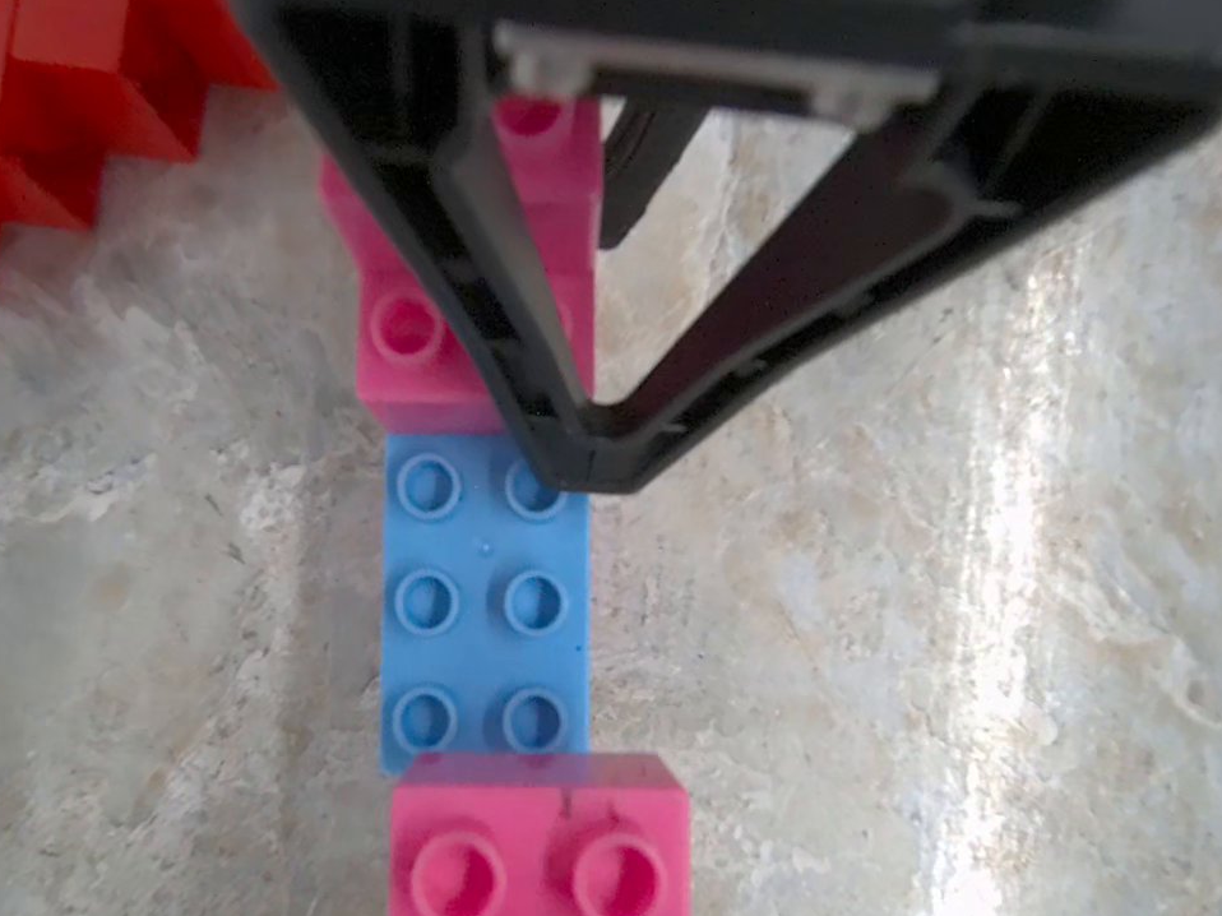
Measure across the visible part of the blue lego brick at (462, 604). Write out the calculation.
Actual span: about 3.0 cm
Opposite edges: (384, 604), (587, 604)
Span in pixels = 587 - 384 = 203 px
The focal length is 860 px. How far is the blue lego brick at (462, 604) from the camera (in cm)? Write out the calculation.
Depth = focal length * actual span / span in pixels = 860 * 3.0 / 203 = 12.7 cm
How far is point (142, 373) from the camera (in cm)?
17.3
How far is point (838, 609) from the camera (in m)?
0.166
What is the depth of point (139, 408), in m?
0.173
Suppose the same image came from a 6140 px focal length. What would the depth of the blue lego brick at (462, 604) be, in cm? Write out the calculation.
Depth = focal length * actual span / span in pixels = 6140 * 3.0 / 203 = 90.7 cm
